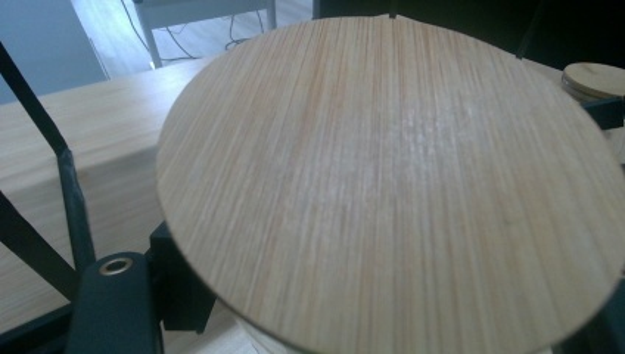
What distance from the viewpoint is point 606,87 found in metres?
0.247

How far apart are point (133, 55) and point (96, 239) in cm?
230.0

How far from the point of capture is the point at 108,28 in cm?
221.9

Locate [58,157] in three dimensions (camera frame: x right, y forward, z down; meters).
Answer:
(-0.218, 0.274, -0.017)

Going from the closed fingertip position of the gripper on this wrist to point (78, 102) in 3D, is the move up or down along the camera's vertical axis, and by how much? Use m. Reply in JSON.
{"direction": "up", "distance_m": 0.090}

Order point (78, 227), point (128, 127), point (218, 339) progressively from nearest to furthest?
1. point (218, 339)
2. point (78, 227)
3. point (128, 127)

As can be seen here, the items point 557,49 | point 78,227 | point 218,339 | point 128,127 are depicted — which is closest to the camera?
point 218,339

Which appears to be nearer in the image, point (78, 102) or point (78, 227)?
point (78, 227)

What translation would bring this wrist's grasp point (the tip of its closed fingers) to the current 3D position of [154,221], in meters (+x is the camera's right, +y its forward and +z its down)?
(-0.121, 0.112, 0.025)

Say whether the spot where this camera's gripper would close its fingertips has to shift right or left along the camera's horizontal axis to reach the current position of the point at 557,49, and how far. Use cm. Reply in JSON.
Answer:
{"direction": "right", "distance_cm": 37.5}

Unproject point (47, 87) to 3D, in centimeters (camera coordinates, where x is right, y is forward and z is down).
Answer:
(-107.6, 129.6, -36.5)

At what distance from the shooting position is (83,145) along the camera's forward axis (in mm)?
294

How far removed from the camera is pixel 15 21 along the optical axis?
117.0cm

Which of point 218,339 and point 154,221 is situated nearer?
point 218,339

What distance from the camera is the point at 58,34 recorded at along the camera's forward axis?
4.130 ft

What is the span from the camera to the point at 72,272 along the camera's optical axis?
157mm

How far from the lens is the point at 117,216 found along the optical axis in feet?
0.750

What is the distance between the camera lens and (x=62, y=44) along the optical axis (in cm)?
127.6

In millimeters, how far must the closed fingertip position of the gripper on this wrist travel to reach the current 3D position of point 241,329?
107

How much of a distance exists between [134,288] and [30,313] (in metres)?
0.171

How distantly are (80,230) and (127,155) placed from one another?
0.290ft

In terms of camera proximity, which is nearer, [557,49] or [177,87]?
[177,87]

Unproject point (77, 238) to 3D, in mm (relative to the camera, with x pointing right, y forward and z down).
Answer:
(-153, 207, 40)

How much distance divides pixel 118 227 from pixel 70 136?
14.9 centimetres

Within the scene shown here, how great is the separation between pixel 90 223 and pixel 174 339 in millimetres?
115

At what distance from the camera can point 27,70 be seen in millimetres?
1236

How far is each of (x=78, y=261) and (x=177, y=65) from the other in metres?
0.319
